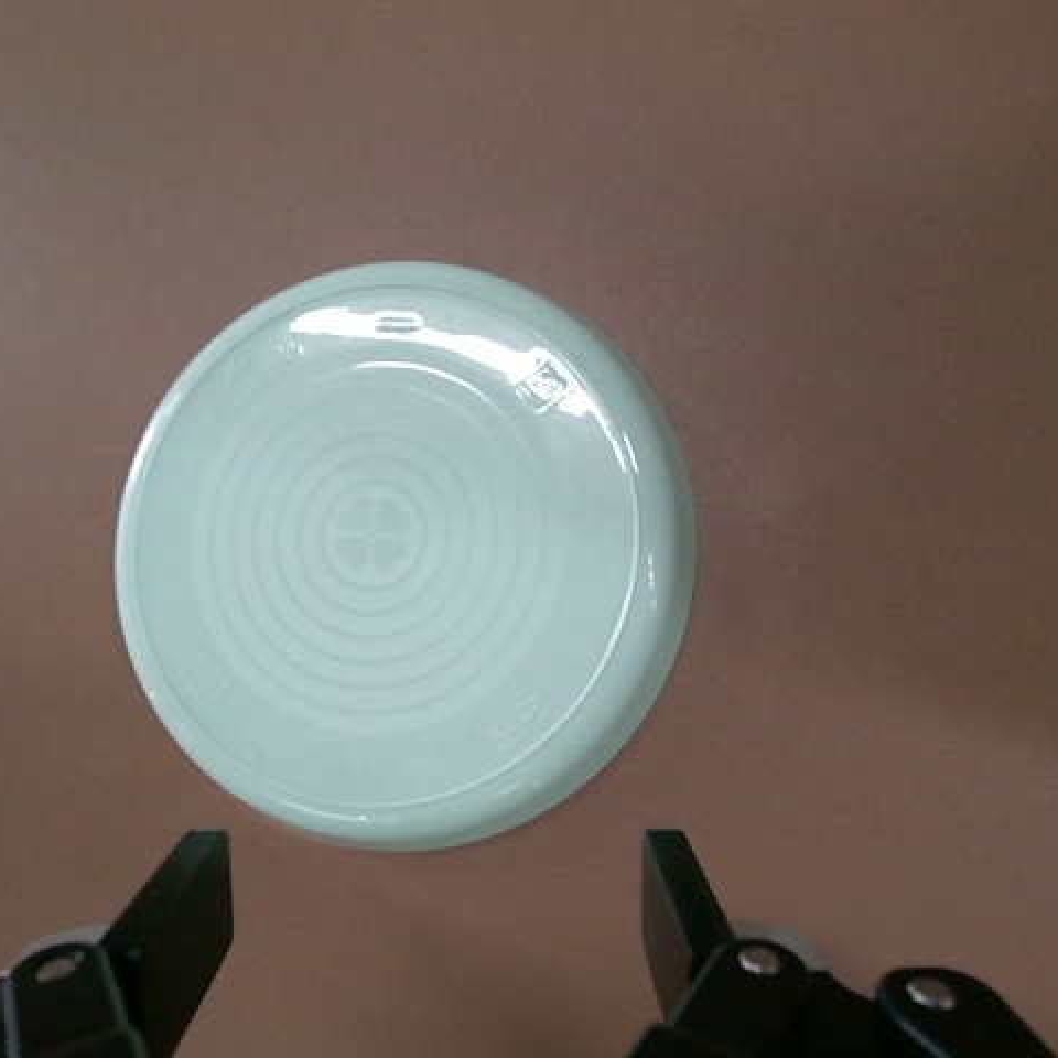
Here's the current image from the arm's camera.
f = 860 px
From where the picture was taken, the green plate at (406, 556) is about 24.2 cm away.
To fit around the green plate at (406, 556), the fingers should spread 17.7 cm.
